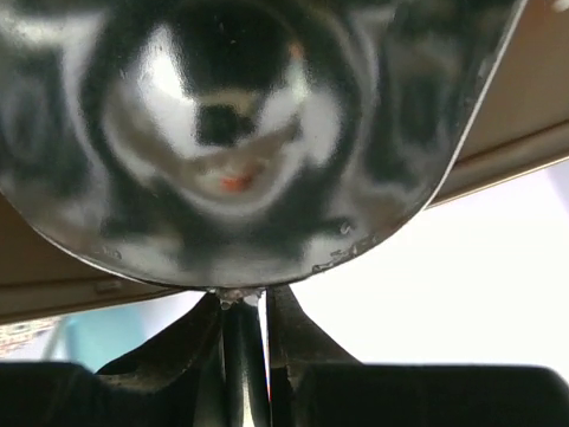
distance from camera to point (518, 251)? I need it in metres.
0.540 m.
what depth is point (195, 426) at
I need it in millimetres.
54 mm.
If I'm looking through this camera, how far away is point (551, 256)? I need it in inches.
21.1 in.
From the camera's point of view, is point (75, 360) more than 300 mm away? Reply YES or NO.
YES.
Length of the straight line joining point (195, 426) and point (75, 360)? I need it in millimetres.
428 mm.
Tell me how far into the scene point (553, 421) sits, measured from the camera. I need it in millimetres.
32 mm.
